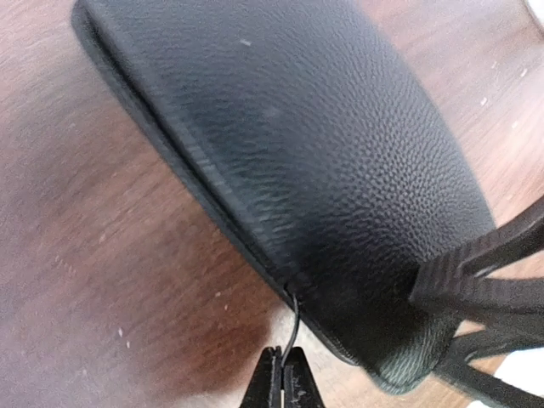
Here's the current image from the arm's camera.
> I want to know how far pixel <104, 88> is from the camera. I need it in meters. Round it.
0.10 meters
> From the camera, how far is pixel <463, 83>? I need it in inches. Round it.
6 inches
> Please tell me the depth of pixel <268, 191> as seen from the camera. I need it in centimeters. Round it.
10 centimeters
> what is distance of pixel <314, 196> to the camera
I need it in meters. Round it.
0.10 meters
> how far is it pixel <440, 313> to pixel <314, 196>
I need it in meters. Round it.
0.06 meters
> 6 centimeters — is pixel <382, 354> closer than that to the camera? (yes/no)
no
